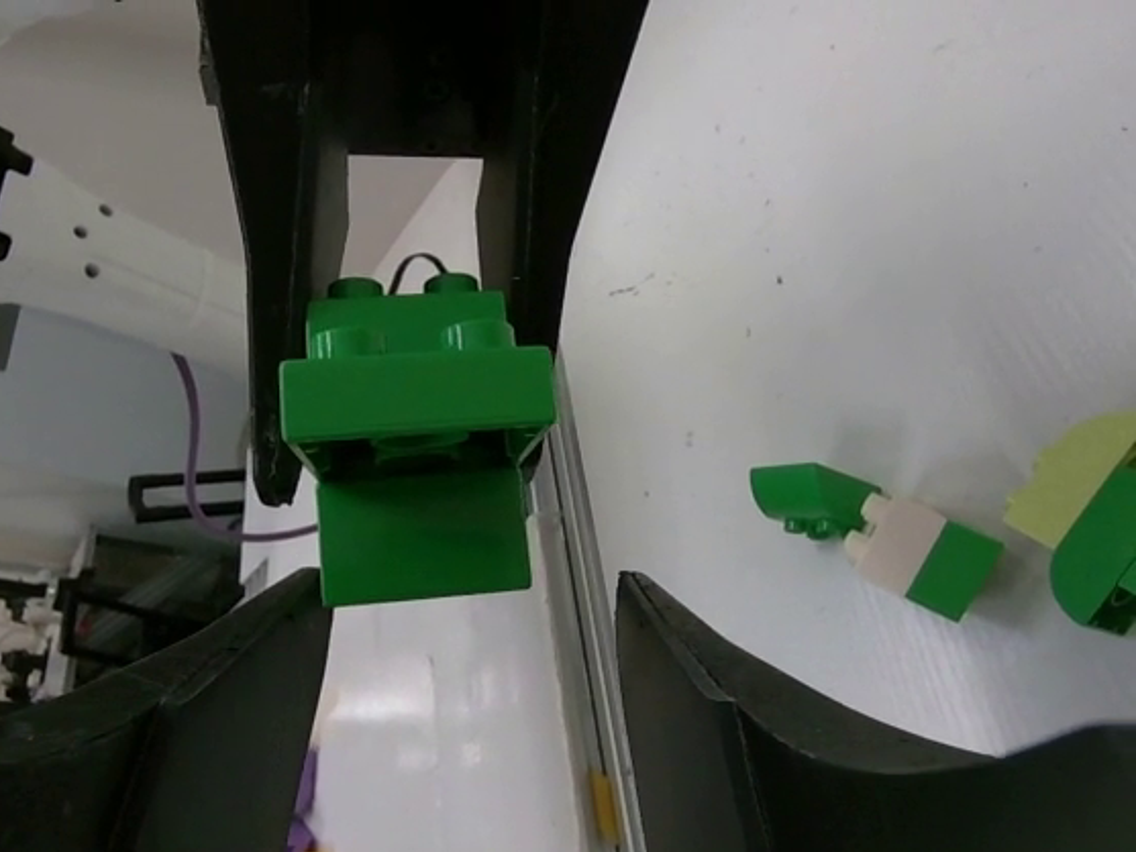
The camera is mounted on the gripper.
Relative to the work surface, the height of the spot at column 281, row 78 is 0.289 m.
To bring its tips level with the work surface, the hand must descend 0.232 m.
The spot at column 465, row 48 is 0.253 m above the work surface.
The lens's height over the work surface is 0.312 m.
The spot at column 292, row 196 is 0.282 m above the work surface.
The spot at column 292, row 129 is 0.285 m above the work surface.
